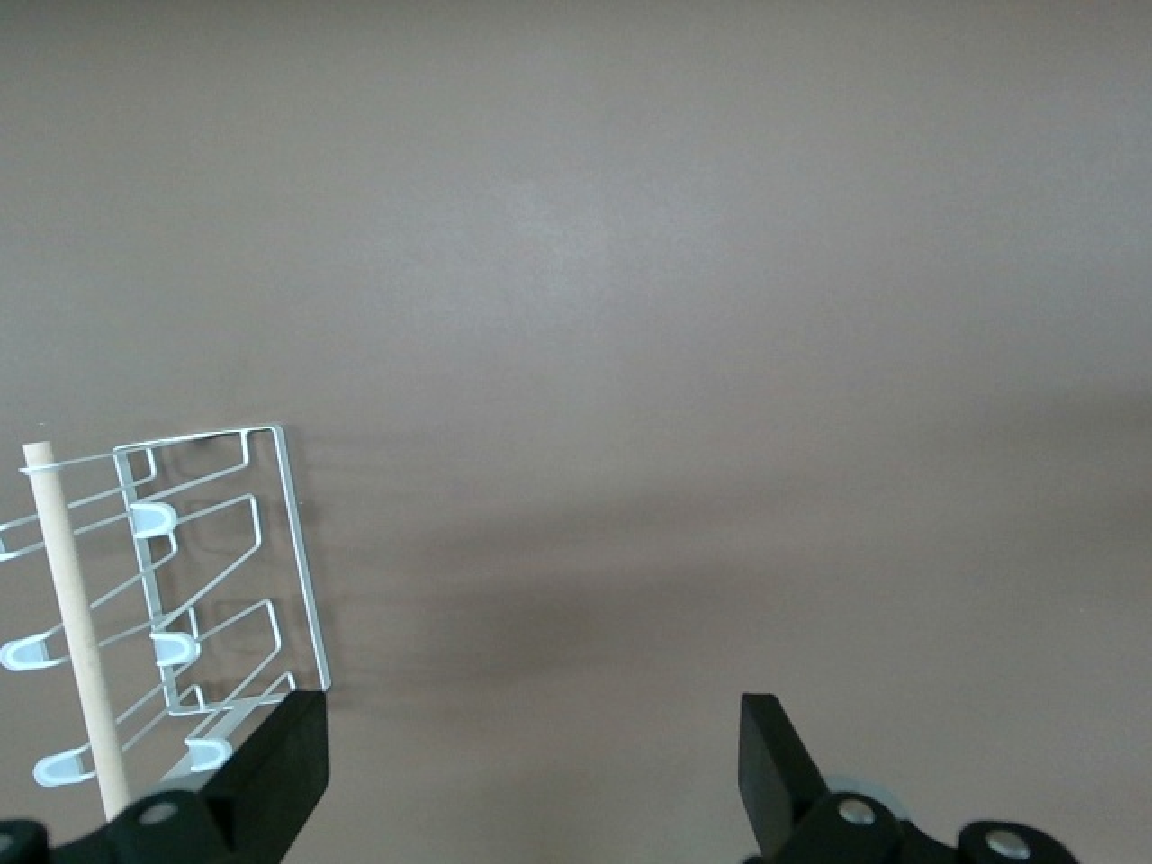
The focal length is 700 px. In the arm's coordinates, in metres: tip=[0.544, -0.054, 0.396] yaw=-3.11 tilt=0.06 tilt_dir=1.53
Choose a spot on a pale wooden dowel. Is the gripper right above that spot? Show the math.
Pale wooden dowel: pixel (38, 454)
Going straight down, the gripper lands at: (571, 442)
Error right in the picture ≈ -0.276 m
Error up in the picture ≈ 0.030 m
Picture right, in the arm's axes = (cos(yaw), sin(yaw)) = (cos(-3.11), sin(-3.11)) = (-1.000, -0.032)
Picture up, in the arm's axes = (-sin(yaw), cos(yaw)) = (0.032, -1.000)
Move = error right × picture right + error up × picture up = -0.276 × (-1.000, -0.032) + 0.030 × (0.032, -1.000) = (0.277, -0.021) m
New position = tip + move = (0.544, -0.054) + (0.277, -0.021) = (0.821, -0.075) m
Distance to move = √(0.277² + (-0.021)²) = 0.278 m
Lined up (within 0.02 m)? 0.278 ≥ 0.02, so no
